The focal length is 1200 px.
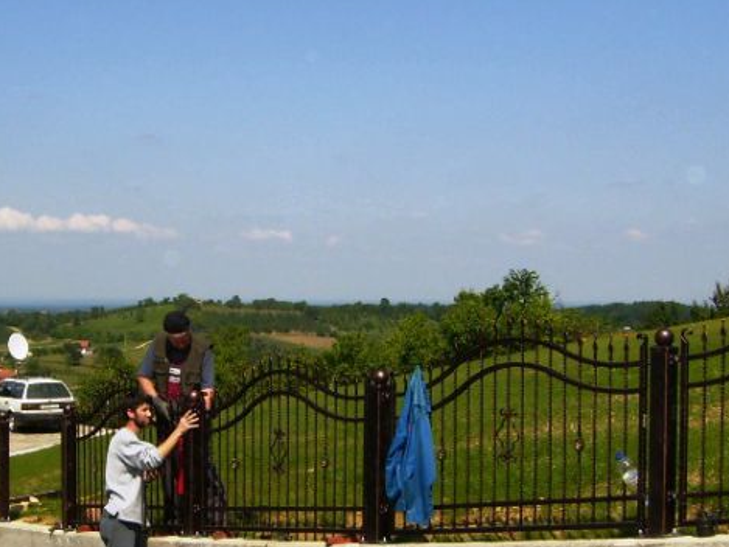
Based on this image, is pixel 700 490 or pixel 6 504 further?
pixel 6 504

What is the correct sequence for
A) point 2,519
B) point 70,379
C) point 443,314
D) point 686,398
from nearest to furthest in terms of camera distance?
point 686,398
point 2,519
point 443,314
point 70,379

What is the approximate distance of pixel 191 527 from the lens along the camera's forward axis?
966cm

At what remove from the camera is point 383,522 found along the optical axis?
8.94 meters

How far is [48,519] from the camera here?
11.5 meters

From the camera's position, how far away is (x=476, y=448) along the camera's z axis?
13.2m

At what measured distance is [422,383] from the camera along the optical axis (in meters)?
8.89

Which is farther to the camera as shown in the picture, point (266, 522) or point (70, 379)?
point (70, 379)

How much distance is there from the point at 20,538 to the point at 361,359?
18995 millimetres

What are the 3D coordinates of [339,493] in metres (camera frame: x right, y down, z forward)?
(-0.23, 2.01, 10.96)

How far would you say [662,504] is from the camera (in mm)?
8538

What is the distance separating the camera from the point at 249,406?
982cm

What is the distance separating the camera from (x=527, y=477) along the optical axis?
10.8 m

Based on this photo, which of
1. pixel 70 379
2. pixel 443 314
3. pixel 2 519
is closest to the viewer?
pixel 2 519

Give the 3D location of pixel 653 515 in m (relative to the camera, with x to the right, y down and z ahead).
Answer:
(2.01, 1.69, 8.55)

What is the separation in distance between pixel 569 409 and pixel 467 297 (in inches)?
541

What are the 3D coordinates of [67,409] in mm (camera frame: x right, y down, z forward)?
(-2702, 1239, 10761)

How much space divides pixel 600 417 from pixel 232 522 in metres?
5.18

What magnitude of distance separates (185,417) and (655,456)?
357cm

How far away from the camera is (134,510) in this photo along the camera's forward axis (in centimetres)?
929

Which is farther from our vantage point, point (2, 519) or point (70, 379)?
point (70, 379)

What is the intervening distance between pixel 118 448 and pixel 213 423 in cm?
90

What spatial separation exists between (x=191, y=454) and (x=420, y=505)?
2.02 m
